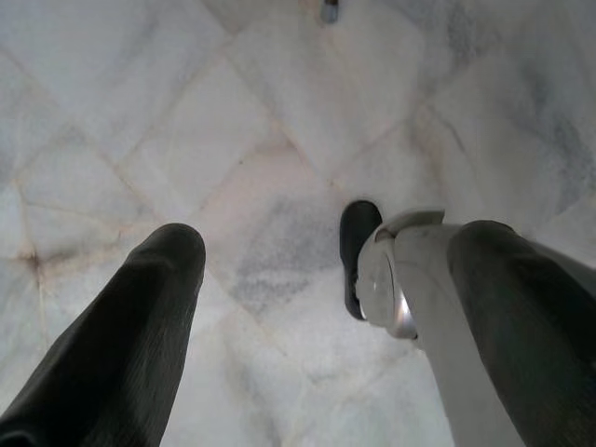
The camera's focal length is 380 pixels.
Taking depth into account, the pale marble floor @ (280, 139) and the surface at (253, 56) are 13.2 cm apart.
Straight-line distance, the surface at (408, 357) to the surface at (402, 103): 40.3 cm.
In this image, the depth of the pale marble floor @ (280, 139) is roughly 58.8 cm.
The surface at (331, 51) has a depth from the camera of 57.4 cm.
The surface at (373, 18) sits 56.9 cm from the camera.
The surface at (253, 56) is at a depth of 57.6 cm.
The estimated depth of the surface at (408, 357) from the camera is 61.3 cm.
